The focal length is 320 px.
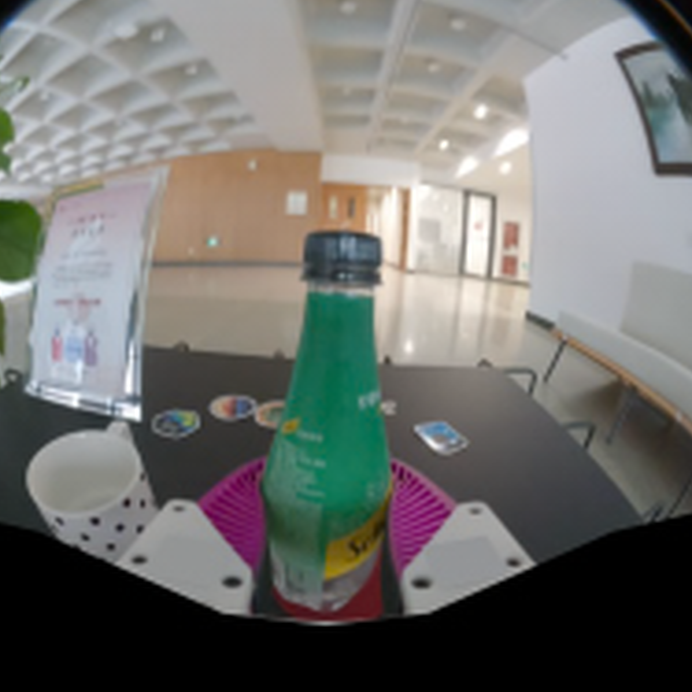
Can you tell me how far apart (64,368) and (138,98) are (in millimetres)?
5501

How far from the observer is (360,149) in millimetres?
6384

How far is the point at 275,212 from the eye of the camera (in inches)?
265.66

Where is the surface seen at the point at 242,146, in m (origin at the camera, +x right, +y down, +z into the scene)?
(-2.295, -4.527, 6.053)

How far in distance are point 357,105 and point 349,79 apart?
1132mm

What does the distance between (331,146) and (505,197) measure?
4.28 meters

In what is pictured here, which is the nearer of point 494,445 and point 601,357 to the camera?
point 494,445

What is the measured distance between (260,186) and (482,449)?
7529mm

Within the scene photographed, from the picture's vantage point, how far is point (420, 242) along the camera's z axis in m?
6.99

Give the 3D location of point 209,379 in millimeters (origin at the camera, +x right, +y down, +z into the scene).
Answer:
(-208, 52, 463)

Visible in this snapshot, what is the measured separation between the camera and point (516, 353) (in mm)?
2170

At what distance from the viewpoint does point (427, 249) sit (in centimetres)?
703.8

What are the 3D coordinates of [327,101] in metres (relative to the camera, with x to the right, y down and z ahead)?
(-0.242, -4.097, 4.297)

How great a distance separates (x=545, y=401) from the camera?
1.32 m

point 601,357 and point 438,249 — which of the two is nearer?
point 601,357

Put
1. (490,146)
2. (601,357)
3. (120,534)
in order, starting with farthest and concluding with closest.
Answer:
1. (490,146)
2. (601,357)
3. (120,534)

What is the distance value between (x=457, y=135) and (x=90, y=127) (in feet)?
23.36

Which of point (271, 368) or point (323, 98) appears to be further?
point (323, 98)

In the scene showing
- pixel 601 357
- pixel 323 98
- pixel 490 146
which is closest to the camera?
pixel 601 357

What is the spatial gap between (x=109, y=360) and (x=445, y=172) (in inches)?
311.52

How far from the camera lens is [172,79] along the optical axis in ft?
9.14

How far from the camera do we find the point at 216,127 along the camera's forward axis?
4.85 meters

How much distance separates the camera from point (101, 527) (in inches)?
4.65
